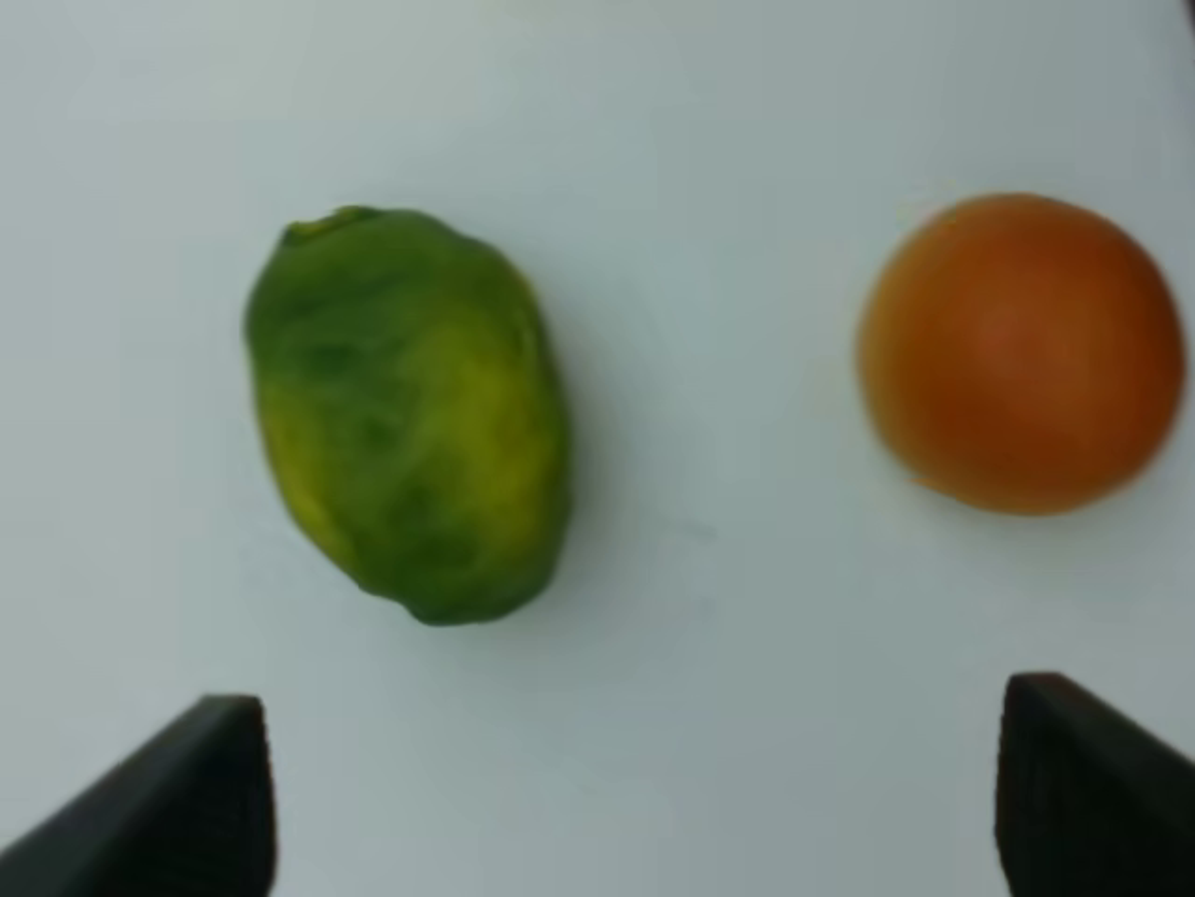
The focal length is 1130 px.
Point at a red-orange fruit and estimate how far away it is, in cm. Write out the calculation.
Location: (1022, 354)
Edge pixels: (973, 505), (1073, 206)
Size in the image = sqrt((1073 - 973)**2 + (505 - 206)**2) = 315 px
True size ~ 6.4 cm
Distance from the camera = focal length * true size / size in the image = 1130 * 6.4 / 315 = 23.0 cm
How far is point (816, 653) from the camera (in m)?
0.273
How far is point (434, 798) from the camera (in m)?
0.268
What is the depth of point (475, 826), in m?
0.268
